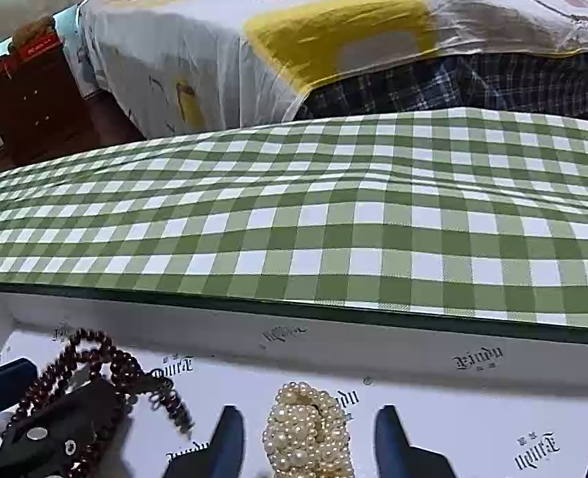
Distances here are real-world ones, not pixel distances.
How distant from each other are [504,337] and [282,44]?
0.343 metres

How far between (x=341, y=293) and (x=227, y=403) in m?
0.069

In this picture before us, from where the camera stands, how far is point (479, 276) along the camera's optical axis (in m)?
0.182

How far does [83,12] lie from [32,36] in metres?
0.260

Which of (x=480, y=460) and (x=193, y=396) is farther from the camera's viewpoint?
(x=193, y=396)

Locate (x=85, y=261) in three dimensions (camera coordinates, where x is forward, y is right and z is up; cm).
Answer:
(24.9, -13.1, -1.0)

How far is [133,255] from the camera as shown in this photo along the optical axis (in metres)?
0.243

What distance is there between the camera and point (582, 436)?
0.385 feet

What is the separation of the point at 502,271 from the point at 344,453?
0.110 m

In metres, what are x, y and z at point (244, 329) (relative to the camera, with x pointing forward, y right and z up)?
(0.159, -0.019, -0.034)

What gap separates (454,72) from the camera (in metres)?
0.466

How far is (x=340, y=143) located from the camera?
1.053ft

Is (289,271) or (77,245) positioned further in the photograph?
(77,245)

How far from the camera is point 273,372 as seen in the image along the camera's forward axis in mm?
163

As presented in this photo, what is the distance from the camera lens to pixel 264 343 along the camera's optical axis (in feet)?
0.526

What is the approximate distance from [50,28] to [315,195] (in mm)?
2070

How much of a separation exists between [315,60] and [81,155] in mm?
274

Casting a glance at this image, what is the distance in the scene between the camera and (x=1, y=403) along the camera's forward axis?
140 mm

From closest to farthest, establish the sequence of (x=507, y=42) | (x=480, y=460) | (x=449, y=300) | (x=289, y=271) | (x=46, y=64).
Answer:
1. (x=480, y=460)
2. (x=449, y=300)
3. (x=289, y=271)
4. (x=507, y=42)
5. (x=46, y=64)

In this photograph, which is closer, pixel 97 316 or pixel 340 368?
pixel 340 368

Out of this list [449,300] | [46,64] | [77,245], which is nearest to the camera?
[449,300]

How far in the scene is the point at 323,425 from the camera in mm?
138

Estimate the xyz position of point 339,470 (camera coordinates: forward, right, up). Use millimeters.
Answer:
(125, 15, -75)
